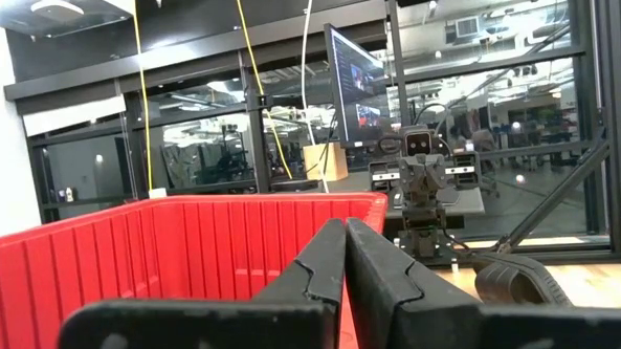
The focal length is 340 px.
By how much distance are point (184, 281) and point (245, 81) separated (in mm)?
3233

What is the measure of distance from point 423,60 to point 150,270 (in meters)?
3.293

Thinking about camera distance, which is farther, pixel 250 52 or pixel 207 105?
pixel 207 105

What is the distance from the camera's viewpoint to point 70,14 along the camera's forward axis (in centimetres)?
279.7

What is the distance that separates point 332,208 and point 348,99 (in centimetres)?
60.3

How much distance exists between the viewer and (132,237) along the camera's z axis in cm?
59.0

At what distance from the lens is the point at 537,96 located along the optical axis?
124.80 inches

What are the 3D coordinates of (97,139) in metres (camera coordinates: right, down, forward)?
(-2.824, -0.459, 4.490)

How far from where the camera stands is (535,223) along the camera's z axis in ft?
2.247

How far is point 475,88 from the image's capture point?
129.55 inches

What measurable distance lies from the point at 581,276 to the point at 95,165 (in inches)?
204.30

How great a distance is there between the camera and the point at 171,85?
3998mm

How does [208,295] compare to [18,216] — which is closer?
[208,295]

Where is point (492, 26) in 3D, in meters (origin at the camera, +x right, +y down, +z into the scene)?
(1.707, -1.383, 3.137)

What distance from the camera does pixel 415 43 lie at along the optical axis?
329.9cm

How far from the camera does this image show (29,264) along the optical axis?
1.404 feet

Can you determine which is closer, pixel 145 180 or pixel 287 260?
pixel 287 260

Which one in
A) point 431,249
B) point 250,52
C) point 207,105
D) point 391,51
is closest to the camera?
point 431,249

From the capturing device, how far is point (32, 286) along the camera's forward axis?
431 mm

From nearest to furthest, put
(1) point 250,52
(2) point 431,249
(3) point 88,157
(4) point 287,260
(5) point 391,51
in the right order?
(4) point 287,260
(2) point 431,249
(5) point 391,51
(1) point 250,52
(3) point 88,157

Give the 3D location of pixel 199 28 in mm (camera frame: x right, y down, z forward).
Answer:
(-1112, -1459, 3391)

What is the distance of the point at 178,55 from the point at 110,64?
929 millimetres

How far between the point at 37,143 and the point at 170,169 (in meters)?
2.033
